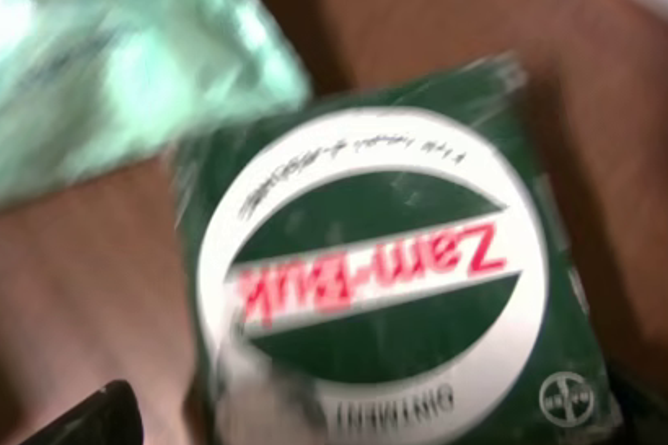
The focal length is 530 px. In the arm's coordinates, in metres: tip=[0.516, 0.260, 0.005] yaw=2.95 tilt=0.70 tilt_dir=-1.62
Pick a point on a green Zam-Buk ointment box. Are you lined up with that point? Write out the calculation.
Green Zam-Buk ointment box: at (390, 258)
Where the gripper would land if lowered straight down: (344, 416)
Gap right in the picture: about 0.008 m
Gap up in the picture: about 0.025 m
Picture right, in the arm's axes = (cos(yaw), sin(yaw)) = (cos(2.95), sin(2.95)) = (-0.982, 0.190)
Picture up, in the arm's axes = (-sin(yaw), cos(yaw)) = (-0.190, -0.982)
Move = gap right * picture right + gap up * picture up = 0.008 * (-0.982, 0.190) + 0.025 * (-0.190, -0.982) = (-0.013, -0.023) m
Target = tip + move = (0.516, 0.260) + (-0.013, -0.023) = (0.503, 0.237) m
Distance to move = sqrt((-0.013)^2 + (-0.023)^2) = 0.026 m
Lined up (within 0.02 m)? 0.026 >= 0.02, so no
